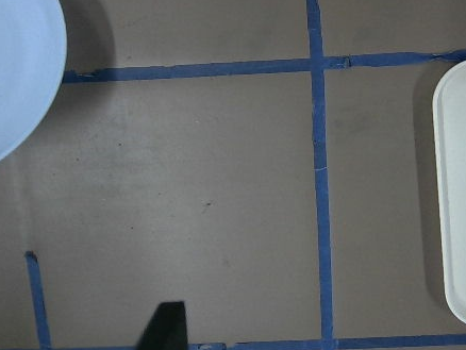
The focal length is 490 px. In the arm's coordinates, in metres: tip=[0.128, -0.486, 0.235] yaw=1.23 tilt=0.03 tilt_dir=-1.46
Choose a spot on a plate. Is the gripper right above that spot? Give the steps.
Plate: pixel (10, 25)
Going straight down, the gripper lands at: (321, 171)
Offset right in the image ≈ -0.243 m
Offset up in the image ≈ 0.120 m
Image right, in the arm's axes = (cos(yaw), sin(yaw)) = (cos(1.23), sin(1.23)) = (0.334, 0.942)
Image up, in the arm's axes = (-sin(yaw), cos(yaw)) = (-0.942, 0.334)
Move = offset right * image right + offset up * image up = -0.243 * (0.334, 0.942) + 0.120 * (-0.942, 0.334) = (-0.194, -0.189) m
Goal = tip + move = (0.128, -0.486) + (-0.194, -0.189) = (-0.066, -0.675) m
Distance to move = sqrt((-0.194)^2 + (-0.189)^2) = 0.271 m
Lined up (within 0.02 m)? 0.271 >= 0.02, so no
